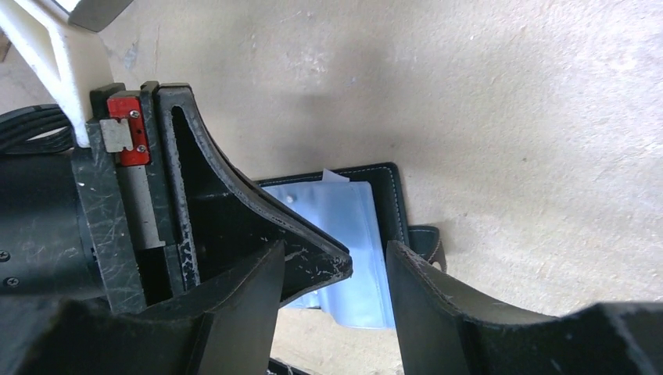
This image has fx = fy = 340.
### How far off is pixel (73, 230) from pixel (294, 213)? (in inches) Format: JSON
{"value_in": 3.3}

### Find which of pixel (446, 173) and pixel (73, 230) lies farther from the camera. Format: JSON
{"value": "pixel (446, 173)"}

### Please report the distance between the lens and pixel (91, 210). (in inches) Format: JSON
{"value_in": 3.8}

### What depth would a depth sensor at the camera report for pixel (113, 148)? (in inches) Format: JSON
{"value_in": 3.7}

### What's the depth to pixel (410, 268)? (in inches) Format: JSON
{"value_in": 4.2}

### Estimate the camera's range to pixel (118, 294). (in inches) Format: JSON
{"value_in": 4.2}

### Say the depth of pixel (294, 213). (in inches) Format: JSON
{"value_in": 6.4}

